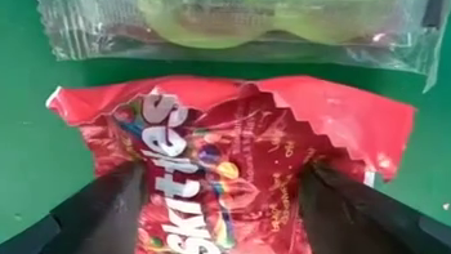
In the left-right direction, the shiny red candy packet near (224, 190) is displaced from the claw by 0.3 centimeters to the left.
